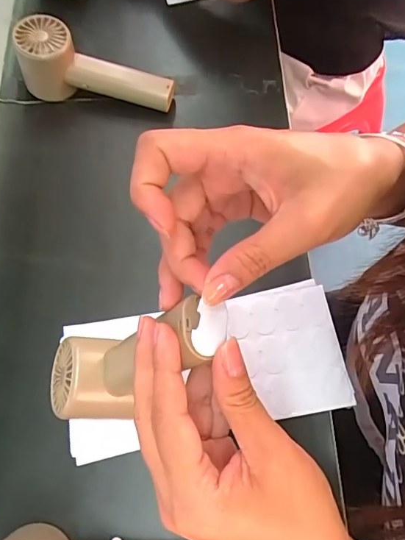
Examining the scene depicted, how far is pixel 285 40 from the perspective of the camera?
57.3cm

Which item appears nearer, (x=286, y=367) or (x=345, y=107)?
(x=286, y=367)

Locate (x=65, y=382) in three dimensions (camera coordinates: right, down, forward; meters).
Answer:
(-0.091, 0.075, 0.276)

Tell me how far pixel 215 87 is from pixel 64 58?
0.511 ft

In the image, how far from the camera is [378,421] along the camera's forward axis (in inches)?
13.20

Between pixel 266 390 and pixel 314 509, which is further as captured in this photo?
pixel 266 390

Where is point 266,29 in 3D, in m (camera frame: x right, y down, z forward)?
(0.071, -0.266, 0.472)

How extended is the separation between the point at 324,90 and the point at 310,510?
1.954 ft

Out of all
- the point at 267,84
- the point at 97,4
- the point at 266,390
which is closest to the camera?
the point at 266,390

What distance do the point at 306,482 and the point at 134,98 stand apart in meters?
0.384

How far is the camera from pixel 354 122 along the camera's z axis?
2.754ft

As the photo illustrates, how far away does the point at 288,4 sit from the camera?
491 mm

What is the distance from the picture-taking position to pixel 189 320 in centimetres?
20.1

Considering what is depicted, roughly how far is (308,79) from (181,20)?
21.8 cm

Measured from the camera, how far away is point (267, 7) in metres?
0.452

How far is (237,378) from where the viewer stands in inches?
7.67

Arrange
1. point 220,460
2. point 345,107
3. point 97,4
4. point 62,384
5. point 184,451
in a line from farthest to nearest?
point 345,107 > point 97,4 > point 62,384 > point 220,460 > point 184,451

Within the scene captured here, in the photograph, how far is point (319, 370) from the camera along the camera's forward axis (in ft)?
1.108

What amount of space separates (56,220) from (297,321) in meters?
0.242

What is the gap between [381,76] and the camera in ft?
2.523

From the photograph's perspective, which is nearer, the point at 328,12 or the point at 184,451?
the point at 184,451

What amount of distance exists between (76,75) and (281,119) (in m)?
0.219

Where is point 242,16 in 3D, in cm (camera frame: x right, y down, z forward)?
(4.4, -28.0, 47.0)
